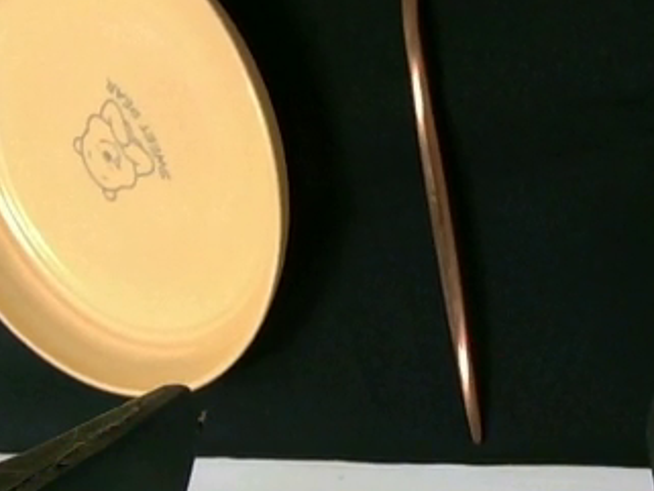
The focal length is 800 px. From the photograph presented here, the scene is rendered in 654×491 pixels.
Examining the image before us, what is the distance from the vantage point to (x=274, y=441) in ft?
1.165

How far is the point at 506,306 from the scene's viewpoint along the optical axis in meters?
0.275

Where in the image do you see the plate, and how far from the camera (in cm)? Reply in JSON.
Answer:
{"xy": [88, 137], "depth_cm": 35.5}

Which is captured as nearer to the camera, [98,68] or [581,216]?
[581,216]

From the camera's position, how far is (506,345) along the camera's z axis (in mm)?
279

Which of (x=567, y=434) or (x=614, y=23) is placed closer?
(x=614, y=23)

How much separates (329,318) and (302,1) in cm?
11.8

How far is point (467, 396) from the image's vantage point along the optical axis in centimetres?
28.6

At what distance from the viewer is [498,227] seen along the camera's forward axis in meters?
0.269

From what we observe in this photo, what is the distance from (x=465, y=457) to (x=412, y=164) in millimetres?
115

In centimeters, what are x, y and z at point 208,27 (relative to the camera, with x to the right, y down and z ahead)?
(-4.0, -7.6, 29.5)

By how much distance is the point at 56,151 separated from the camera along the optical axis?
0.367 metres

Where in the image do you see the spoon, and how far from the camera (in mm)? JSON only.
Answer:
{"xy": [432, 188], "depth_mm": 269}

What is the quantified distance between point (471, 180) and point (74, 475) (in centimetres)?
18.8

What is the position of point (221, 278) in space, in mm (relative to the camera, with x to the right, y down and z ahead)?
(-42, 14, 336)

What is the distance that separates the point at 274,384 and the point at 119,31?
15.2 cm

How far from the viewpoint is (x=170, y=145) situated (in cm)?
33.2

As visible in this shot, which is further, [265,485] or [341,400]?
[265,485]

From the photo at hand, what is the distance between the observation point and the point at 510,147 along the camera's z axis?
0.847 ft
